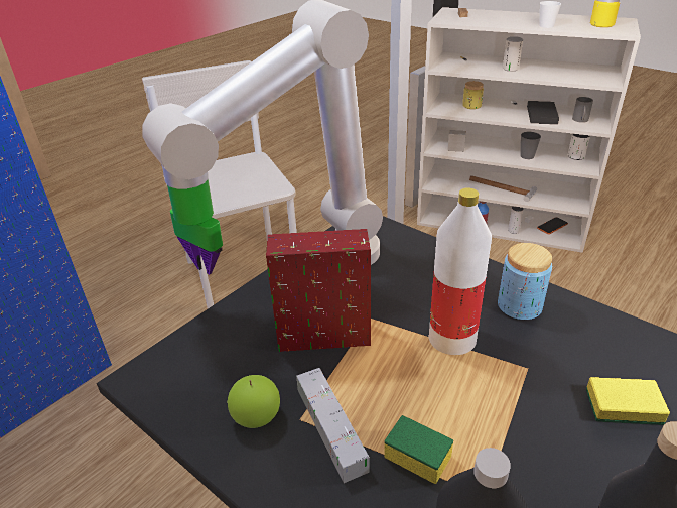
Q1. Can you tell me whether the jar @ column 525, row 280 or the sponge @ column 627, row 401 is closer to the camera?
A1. the sponge

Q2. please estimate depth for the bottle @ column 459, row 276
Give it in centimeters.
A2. 92.0 cm

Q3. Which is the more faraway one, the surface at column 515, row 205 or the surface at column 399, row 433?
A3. the surface at column 515, row 205

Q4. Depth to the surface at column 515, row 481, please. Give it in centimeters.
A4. 82.0 cm

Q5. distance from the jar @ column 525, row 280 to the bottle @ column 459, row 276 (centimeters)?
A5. 18.4 cm

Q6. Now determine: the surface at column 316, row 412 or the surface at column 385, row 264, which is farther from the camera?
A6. the surface at column 385, row 264

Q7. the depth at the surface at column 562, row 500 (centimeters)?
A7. 79.4 cm

